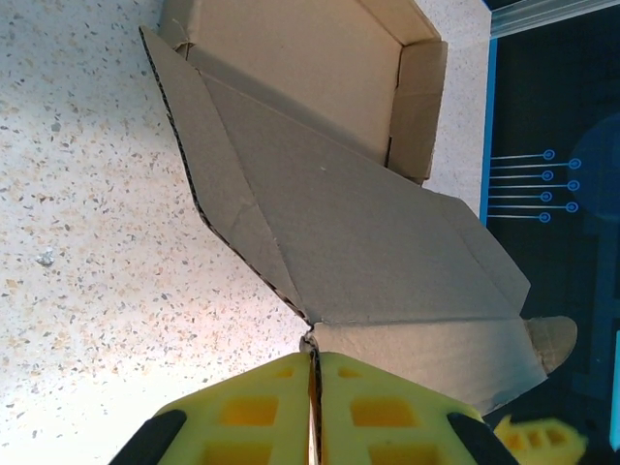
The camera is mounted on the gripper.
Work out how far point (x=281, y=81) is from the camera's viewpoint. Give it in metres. 0.283
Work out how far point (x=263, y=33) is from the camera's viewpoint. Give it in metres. 0.267
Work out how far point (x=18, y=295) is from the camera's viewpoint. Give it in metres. 0.193
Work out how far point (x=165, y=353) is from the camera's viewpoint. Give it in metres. 0.253
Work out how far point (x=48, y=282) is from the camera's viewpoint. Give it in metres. 0.203
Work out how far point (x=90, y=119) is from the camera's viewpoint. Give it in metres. 0.213
